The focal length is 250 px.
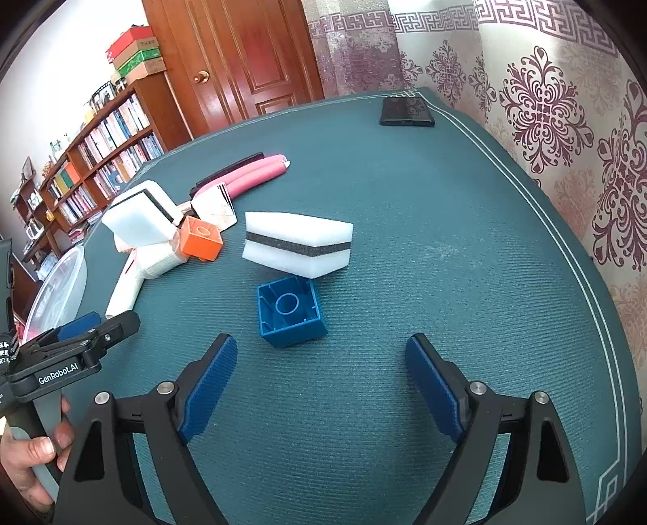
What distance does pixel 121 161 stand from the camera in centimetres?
100.2

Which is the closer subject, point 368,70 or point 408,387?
point 408,387

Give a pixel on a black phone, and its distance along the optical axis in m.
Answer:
(407, 111), 0.305 m

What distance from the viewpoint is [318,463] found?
0.091m

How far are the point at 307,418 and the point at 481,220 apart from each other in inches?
6.94

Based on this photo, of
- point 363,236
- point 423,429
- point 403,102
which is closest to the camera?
point 423,429

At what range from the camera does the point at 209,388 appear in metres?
0.079

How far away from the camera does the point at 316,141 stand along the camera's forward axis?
0.986 feet

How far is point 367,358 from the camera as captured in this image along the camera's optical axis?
0.393 feet

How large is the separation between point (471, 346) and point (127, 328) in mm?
228

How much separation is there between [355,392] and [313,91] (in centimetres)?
121.0

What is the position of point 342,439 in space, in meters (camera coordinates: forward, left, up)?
(0.097, -0.011, -0.080)

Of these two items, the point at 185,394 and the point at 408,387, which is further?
the point at 408,387

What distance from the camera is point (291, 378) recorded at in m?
0.122

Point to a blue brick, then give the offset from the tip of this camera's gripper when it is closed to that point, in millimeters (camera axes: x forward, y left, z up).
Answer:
(289, 313), offset (-6, 16, 14)

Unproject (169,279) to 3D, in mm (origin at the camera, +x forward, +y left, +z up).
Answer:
(195, 135, -9)

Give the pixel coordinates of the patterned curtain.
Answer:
[546,109]

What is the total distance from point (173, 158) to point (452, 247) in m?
0.590

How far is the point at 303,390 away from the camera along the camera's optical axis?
0.383ft

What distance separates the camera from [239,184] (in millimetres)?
240
